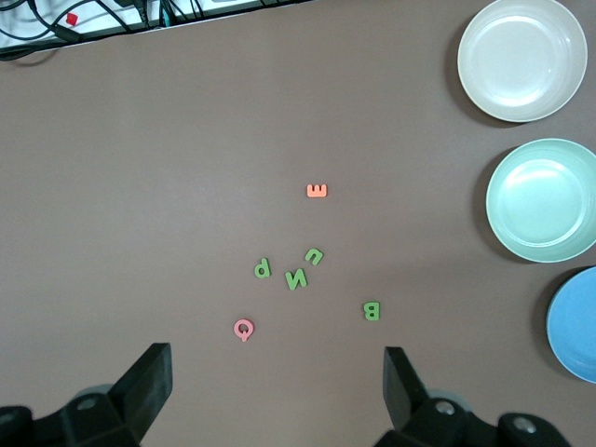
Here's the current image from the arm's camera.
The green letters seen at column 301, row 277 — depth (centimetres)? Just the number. 61.5
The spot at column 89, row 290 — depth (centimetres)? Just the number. 64.0
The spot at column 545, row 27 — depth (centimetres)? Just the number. 57.6
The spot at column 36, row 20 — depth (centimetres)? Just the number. 61.8
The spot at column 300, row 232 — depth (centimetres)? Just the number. 61.7
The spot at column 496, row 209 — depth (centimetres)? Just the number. 59.1
